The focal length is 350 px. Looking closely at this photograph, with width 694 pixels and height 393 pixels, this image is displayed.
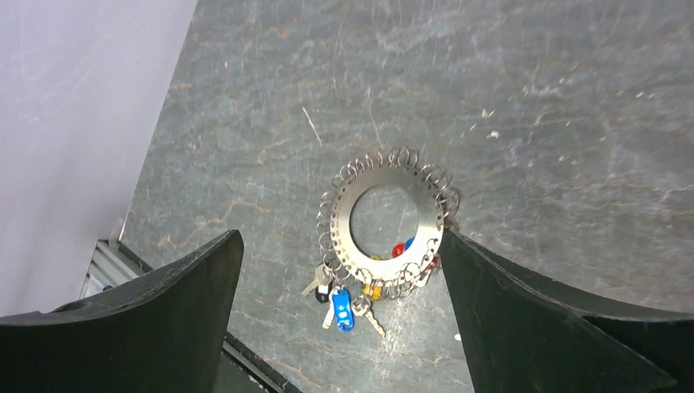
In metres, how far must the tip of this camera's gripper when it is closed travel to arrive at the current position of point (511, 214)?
0.245

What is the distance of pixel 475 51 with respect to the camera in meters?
0.377

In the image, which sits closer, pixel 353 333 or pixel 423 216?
pixel 423 216

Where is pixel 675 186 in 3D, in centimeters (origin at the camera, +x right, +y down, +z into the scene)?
(26.2, -0.9, 27.7)

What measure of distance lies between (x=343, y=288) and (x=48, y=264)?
2.024 feet

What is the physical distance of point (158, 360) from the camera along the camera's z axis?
0.083 m

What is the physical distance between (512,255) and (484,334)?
252 mm

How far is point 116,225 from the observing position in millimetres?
713

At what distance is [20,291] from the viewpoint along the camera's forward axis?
64.4 centimetres

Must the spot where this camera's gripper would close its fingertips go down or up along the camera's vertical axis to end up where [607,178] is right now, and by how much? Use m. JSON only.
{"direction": "up", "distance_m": 0.033}

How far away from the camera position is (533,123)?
337mm

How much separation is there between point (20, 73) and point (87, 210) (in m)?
0.262

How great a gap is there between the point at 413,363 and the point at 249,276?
0.252 m

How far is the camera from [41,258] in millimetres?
652

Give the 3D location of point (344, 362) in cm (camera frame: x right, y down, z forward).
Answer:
(-0.1, 18.8, 40.0)

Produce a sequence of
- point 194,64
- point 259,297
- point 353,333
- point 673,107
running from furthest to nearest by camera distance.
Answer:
point 194,64
point 259,297
point 353,333
point 673,107

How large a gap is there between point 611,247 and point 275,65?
0.473 meters

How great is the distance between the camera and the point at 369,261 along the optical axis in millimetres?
401

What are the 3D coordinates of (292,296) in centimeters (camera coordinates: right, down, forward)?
(-6.8, 12.7, 45.1)

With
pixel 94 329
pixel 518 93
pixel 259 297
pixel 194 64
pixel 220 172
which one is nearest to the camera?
pixel 94 329

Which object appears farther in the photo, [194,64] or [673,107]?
[194,64]

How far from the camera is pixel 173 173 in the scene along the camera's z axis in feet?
2.048

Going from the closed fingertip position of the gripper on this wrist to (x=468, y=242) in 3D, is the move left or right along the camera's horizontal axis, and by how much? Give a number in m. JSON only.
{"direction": "right", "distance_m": 0.047}

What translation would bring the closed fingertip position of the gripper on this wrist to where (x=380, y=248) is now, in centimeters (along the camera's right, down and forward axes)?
(4.1, 4.0, 25.0)

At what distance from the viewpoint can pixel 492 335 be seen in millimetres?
100

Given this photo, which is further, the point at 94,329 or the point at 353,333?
the point at 353,333

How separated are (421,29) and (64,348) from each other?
44.2 cm
